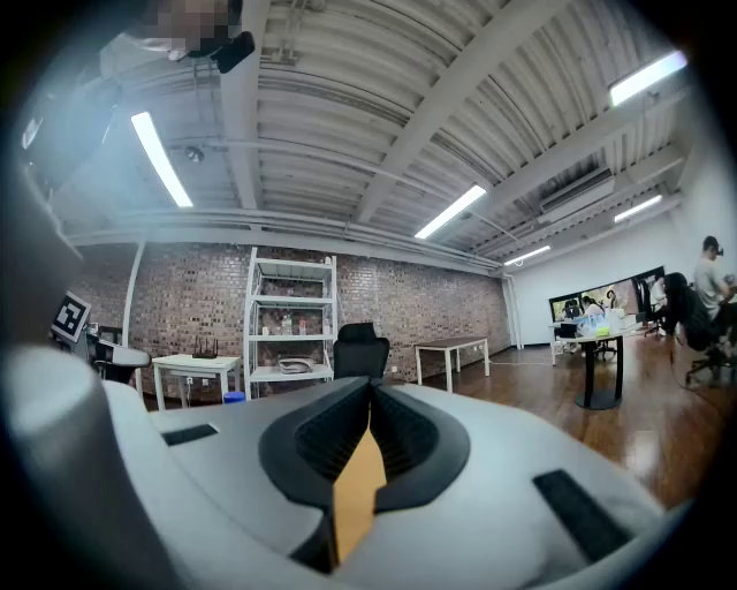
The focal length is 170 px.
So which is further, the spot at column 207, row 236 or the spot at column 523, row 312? The spot at column 523, row 312.
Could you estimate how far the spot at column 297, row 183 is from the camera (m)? Approx. 1.96 metres.
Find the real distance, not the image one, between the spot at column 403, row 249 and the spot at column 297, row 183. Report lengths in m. Approx. 2.13 metres.
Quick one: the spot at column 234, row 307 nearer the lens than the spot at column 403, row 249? Yes.
